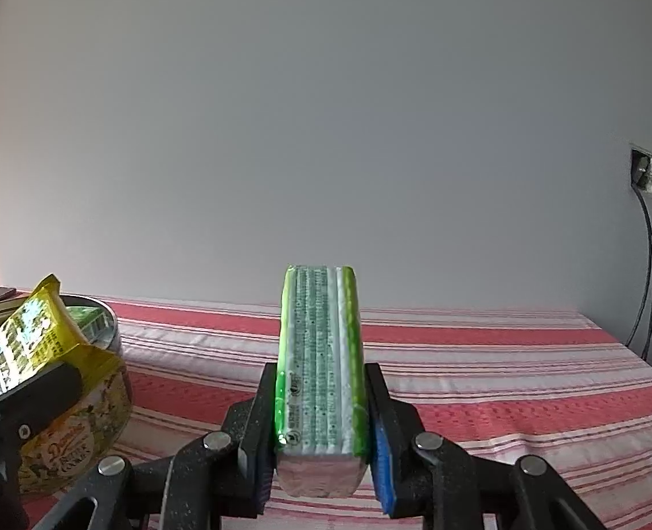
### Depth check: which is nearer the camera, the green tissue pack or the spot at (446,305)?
It looks like the green tissue pack is nearer.

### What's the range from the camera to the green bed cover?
I can't find the green bed cover in this picture.

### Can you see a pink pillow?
no

